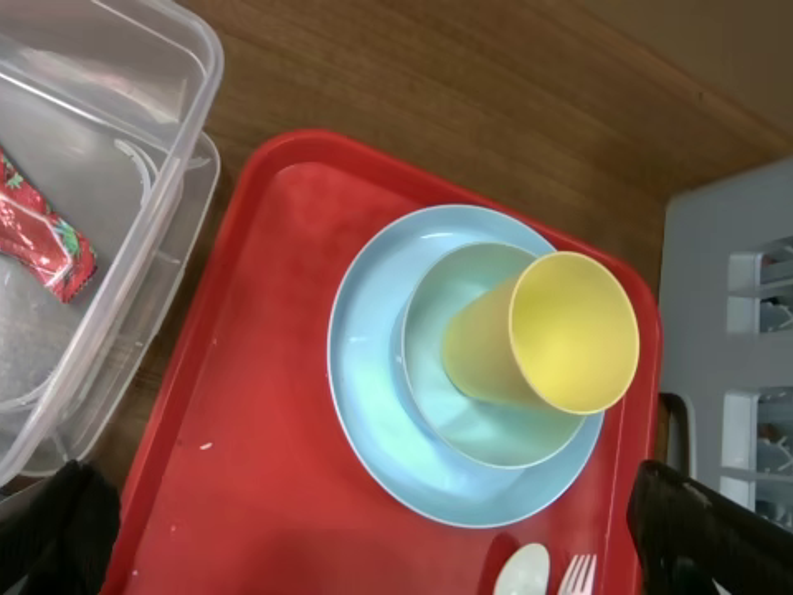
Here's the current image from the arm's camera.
**Question:** Teleop here, how wide is the cup near <541, 341> so I can set the jaws, in inches? A rough figure will do. Answer in JSON.
**Answer:** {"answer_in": 4}

